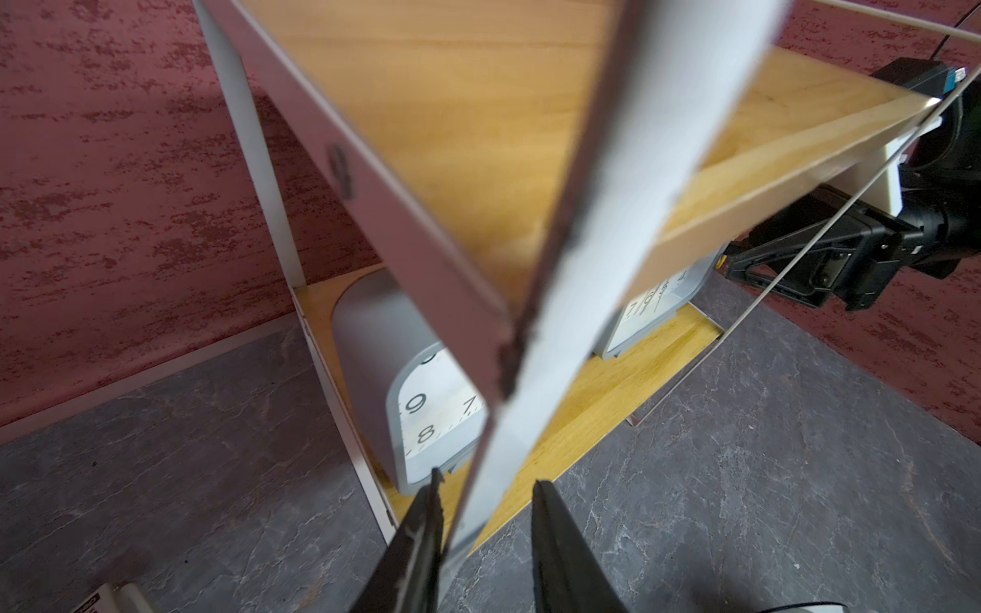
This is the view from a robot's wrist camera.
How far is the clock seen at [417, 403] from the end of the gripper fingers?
About 5.2 centimetres.
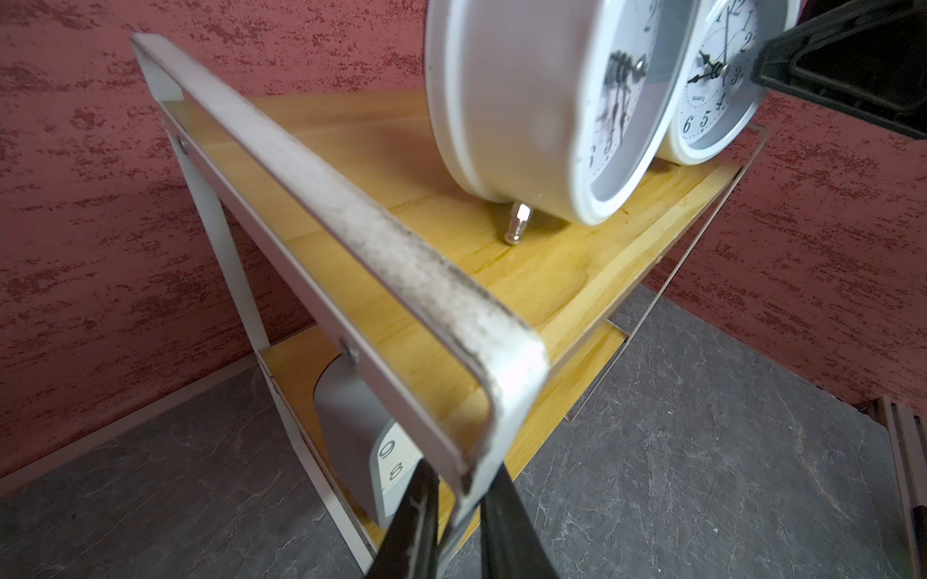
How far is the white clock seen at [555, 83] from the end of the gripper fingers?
About 9.6 centimetres.
